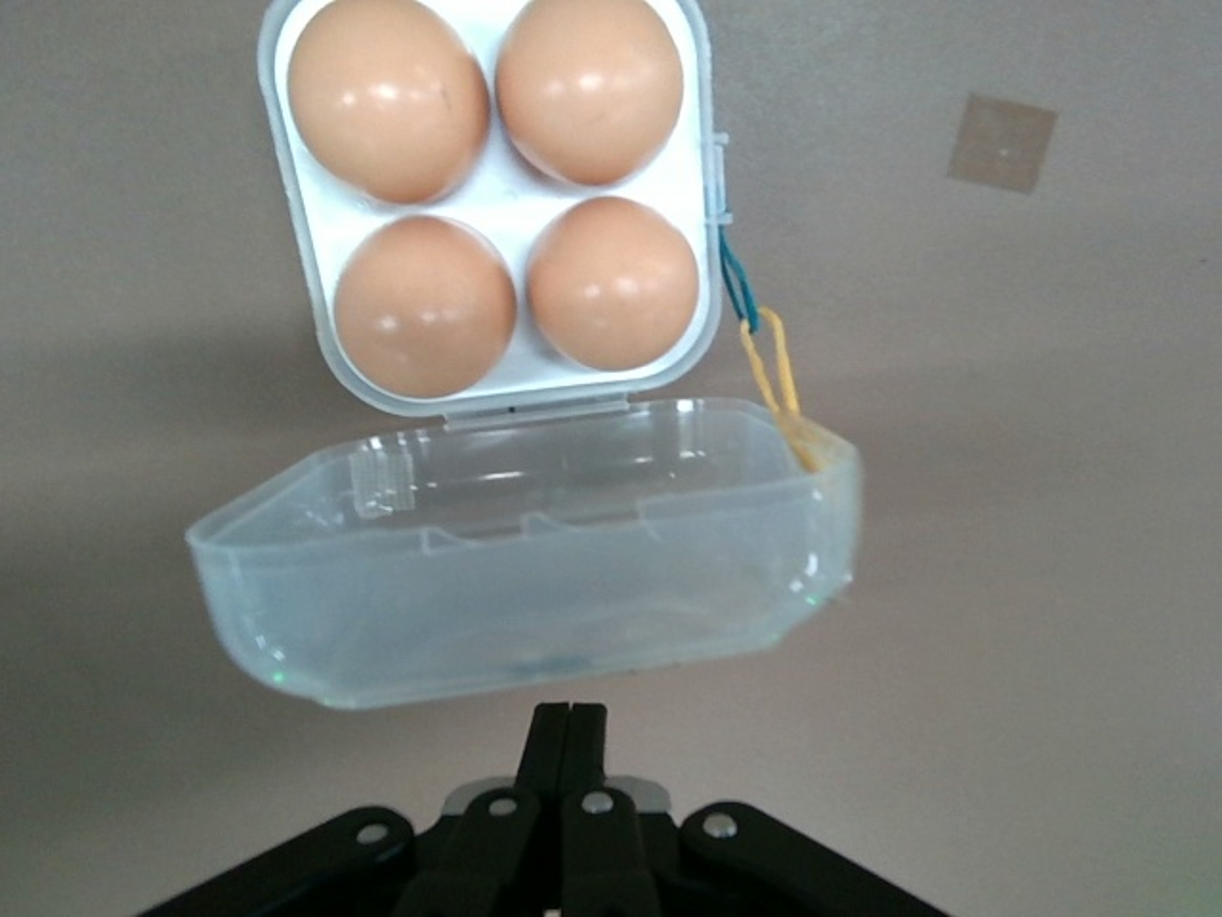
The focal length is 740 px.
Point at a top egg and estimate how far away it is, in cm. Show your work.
Pixel: (587, 67)
Opposite edges: (497, 92), (682, 92)
Apparent size = 682 - 497 = 185 px
Real size: about 4.0 cm
Distance = focal length * real size / apparent size = 740 * 4.0 / 185 = 16.0 cm
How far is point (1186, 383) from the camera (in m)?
0.255
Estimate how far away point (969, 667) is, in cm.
28.6
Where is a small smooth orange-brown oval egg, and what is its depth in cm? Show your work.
Pixel: (388, 90)
Opposite edges: (291, 101), (487, 101)
Apparent size = 487 - 291 = 196 px
Real size: about 4.0 cm
Distance = focal length * real size / apparent size = 740 * 4.0 / 196 = 15.1 cm
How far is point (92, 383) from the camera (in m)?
0.212
